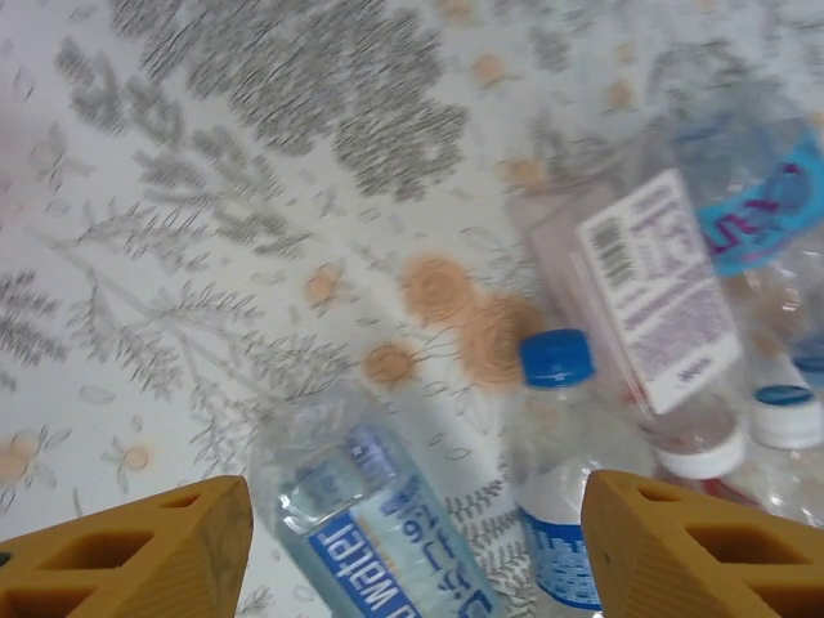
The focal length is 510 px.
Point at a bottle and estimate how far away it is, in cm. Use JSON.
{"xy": [348, 502], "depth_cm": 16.4}
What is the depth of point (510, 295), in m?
0.236
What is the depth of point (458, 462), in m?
0.239
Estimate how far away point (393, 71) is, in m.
0.209
